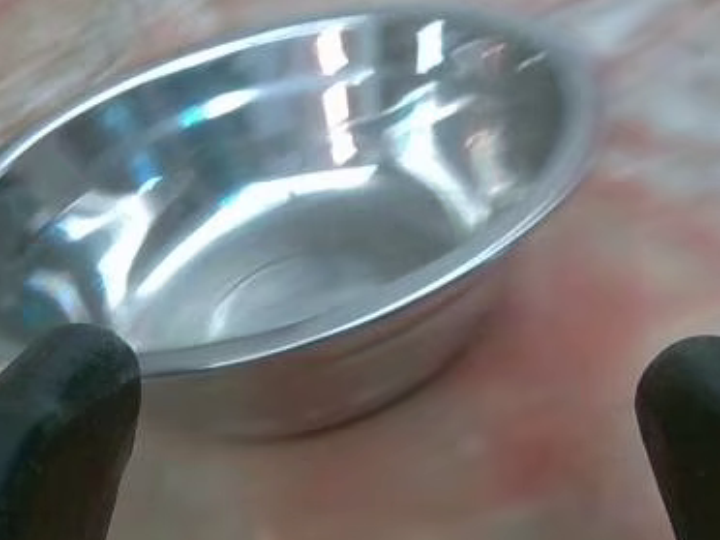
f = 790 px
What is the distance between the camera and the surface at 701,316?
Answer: 147 mm.
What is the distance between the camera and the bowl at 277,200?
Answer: 197 mm.
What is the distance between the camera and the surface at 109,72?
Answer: 352 mm.
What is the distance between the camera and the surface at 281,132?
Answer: 199 mm.
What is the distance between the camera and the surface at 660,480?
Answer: 95 mm.
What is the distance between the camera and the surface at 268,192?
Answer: 198 mm.
